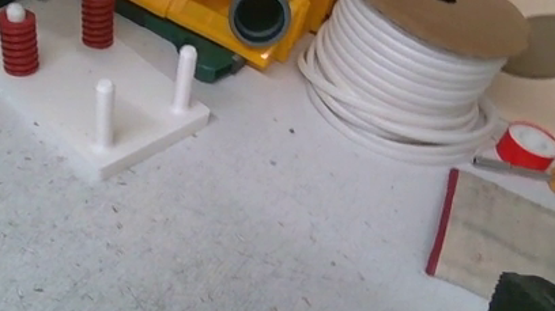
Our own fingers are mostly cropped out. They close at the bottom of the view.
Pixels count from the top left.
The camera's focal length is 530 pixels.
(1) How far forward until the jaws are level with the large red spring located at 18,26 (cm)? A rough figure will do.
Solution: 33 cm
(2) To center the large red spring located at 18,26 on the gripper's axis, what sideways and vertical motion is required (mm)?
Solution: 170 mm left and 45 mm down
